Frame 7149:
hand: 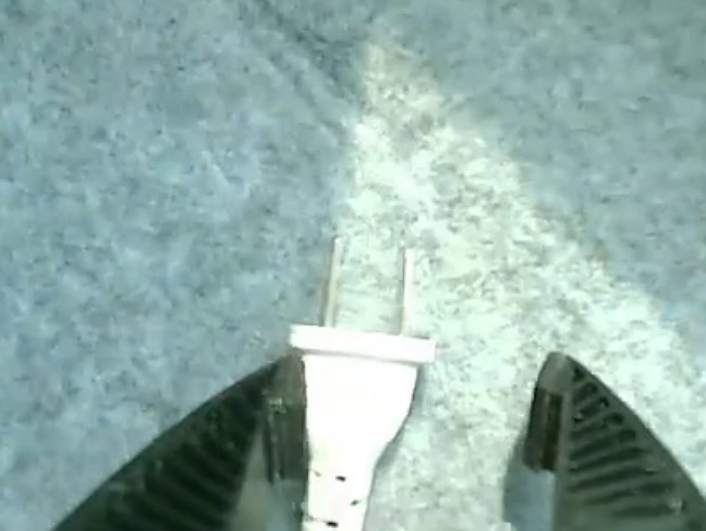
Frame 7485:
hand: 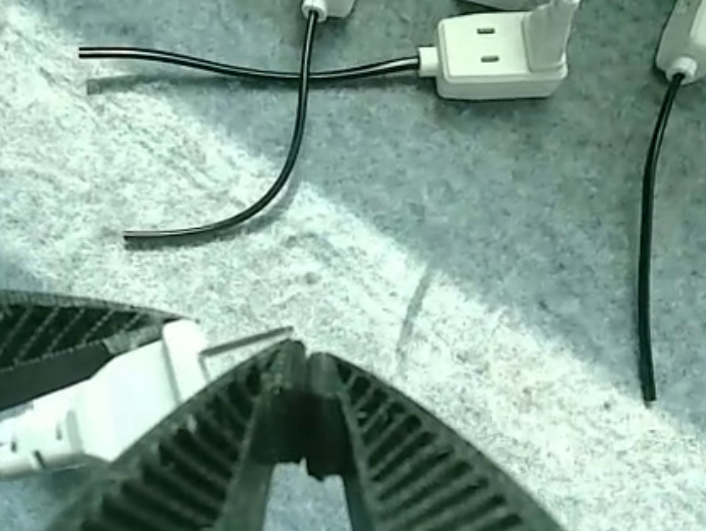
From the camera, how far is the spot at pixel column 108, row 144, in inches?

around 9.9 inches

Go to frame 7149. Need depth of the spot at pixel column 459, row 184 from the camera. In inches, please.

around 5.8 inches

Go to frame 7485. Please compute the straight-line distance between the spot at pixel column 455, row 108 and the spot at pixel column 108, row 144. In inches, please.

around 4.7 inches

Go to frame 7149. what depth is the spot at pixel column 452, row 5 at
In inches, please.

around 6.0 inches

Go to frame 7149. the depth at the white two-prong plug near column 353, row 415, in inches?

around 5.4 inches

